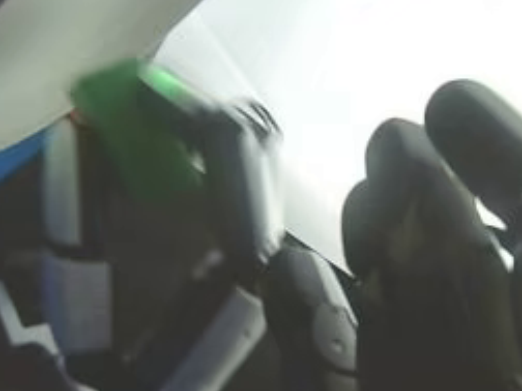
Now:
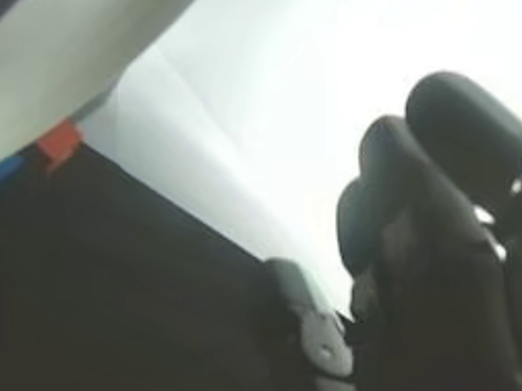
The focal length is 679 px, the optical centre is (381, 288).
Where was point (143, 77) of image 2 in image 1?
[184, 44]
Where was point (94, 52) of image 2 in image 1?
[129, 19]
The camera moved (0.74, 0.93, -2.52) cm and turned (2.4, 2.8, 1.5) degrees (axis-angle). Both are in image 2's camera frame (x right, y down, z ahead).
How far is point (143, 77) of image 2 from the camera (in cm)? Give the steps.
Same point in image 1: (184, 44)
Lens distortion: small
Corrected for the turn = (184, 44) rotated by (-2.4, -2.8, -1.5) degrees = (145, 78)
Disparity in x = 145 - 143 = 2 px, too small to triangulate
Depth by eye ≈ 55.3 cm
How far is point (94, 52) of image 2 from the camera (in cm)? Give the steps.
Same point in image 1: (129, 19)
Lens distortion: small
Corrected for the turn = (129, 19) rotated by (-2.4, -2.8, -1.5) degrees = (88, 54)
Disparity in x = 88 - 94 = -6 px, too small to triangulate
Depth by eye ≈ 38.0 cm
